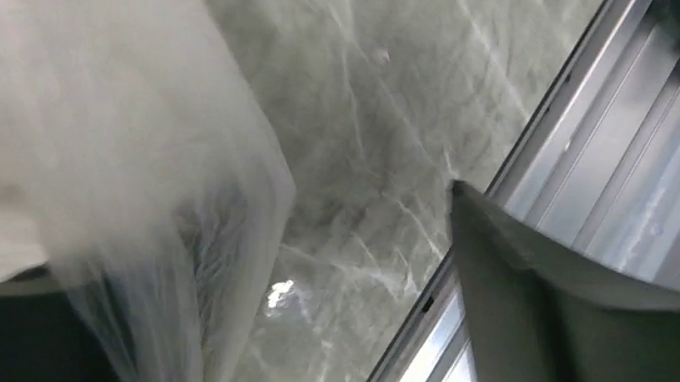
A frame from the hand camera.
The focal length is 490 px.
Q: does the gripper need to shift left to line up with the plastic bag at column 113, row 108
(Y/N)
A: Y
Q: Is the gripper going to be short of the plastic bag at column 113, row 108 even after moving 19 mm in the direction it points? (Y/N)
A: Y
